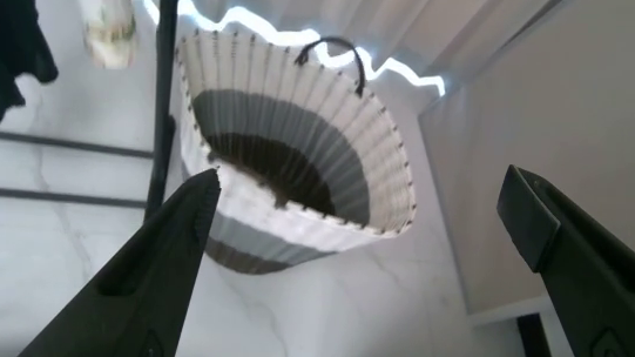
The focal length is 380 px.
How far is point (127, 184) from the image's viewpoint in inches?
38.41

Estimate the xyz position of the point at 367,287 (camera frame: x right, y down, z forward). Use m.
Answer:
(0.149, 0.315, 1.088)

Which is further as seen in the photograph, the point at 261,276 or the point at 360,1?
the point at 360,1

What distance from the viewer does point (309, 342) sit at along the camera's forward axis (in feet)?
3.138

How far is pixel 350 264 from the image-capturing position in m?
1.099

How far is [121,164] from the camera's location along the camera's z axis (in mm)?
991

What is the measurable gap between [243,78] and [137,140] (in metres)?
0.406

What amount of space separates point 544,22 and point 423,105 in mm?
501

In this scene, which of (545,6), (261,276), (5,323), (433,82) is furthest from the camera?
(433,82)

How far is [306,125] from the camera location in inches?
36.32

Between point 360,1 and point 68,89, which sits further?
point 360,1

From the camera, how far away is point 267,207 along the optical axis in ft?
2.082

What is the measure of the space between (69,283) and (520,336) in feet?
4.319

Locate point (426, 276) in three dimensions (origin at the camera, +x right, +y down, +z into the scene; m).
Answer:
(0.349, 0.312, 1.182)

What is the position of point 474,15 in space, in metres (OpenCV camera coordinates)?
(0.561, -0.577, 1.332)

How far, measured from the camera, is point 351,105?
81.5 centimetres

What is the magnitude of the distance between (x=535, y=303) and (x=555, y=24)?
0.822m

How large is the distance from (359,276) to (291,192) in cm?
31.6

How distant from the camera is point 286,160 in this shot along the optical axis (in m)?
1.028

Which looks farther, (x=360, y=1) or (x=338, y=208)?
(x=360, y=1)

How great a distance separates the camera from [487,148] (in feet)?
4.001

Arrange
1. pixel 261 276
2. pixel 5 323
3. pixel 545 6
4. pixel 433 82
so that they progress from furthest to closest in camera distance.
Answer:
pixel 433 82 > pixel 545 6 > pixel 261 276 > pixel 5 323

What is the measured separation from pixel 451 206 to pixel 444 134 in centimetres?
27.3
